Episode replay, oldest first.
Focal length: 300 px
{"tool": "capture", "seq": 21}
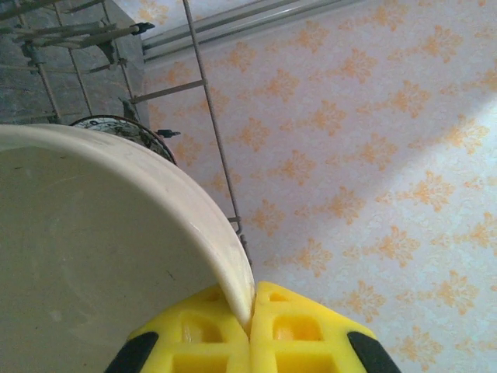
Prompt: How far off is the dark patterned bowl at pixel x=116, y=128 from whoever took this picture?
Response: About 248 mm.

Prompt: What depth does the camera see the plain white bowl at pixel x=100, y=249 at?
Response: About 121 mm.

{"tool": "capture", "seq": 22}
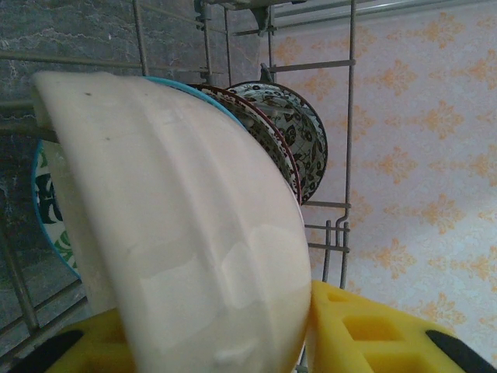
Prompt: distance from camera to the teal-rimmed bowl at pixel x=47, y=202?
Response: About 157 mm.

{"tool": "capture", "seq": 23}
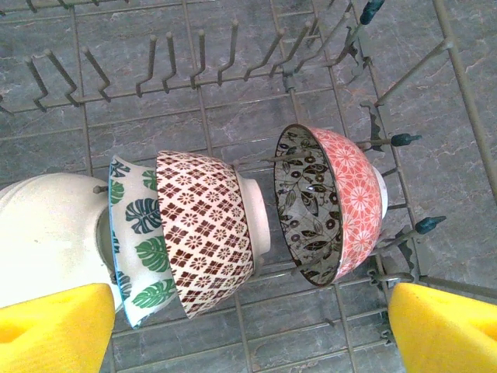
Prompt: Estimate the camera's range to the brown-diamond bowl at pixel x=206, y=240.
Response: About 166 mm.

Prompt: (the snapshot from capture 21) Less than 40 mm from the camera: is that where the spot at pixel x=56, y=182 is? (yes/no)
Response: No.

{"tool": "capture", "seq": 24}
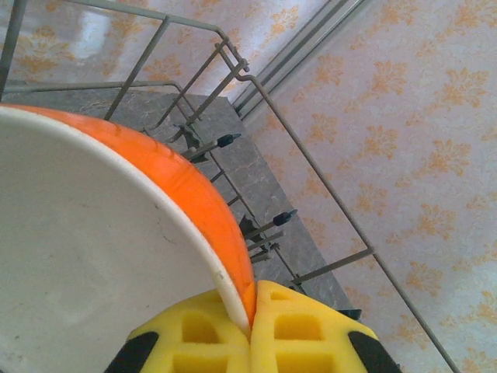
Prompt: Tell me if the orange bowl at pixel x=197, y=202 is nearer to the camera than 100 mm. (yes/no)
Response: Yes.

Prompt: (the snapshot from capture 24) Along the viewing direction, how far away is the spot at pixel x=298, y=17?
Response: About 448 mm.

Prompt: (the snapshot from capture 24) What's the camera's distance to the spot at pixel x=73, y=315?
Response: About 119 mm.

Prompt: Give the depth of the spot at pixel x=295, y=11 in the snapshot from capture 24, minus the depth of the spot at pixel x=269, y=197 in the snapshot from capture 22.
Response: 356 mm.

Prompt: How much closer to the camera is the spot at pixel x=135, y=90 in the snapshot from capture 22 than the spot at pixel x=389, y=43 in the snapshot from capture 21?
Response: 402 mm.

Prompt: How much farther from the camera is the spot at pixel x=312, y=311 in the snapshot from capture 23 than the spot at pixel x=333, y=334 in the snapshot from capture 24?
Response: 232 mm.

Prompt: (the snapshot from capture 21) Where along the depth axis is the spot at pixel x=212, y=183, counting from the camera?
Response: About 524 mm.

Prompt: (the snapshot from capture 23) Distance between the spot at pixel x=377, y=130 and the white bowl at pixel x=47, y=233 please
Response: About 248 mm.

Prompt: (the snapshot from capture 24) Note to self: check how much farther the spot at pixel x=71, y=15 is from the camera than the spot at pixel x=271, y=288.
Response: About 185 mm.

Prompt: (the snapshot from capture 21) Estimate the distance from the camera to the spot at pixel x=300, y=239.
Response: About 477 mm.

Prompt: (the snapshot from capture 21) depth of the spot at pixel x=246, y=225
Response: About 501 mm.

